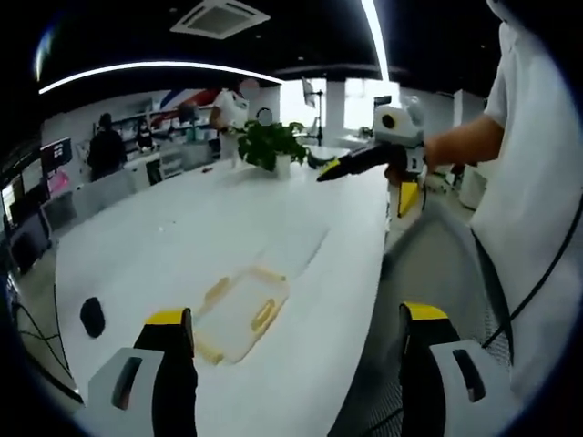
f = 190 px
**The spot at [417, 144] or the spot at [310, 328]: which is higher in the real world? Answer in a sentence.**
The spot at [417, 144] is higher.

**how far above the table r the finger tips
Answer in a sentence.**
The tips are 6.5 inches up.

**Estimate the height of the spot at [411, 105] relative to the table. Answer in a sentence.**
It's 12.5 inches up.

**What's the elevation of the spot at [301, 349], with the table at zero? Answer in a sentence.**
Its height is 0.0 inches.

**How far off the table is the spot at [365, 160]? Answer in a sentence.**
It's 8.4 inches up.

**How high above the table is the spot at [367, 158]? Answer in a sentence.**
It's 8.6 inches up.

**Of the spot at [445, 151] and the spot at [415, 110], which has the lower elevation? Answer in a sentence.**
The spot at [445, 151] is lower.

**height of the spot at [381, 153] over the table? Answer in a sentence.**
Its height is 9.0 inches.

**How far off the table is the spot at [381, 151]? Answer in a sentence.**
Its height is 9.2 inches.

